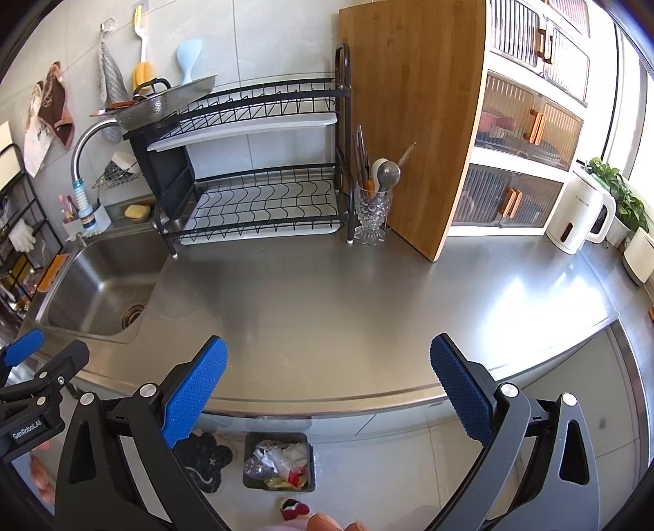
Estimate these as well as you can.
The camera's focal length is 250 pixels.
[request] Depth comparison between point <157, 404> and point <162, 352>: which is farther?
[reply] Point <162, 352>.
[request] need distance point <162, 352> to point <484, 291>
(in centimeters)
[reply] 61.0 cm.
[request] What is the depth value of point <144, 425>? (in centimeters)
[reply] 5.0 cm.
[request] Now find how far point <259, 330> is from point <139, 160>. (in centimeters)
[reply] 41.8 cm.
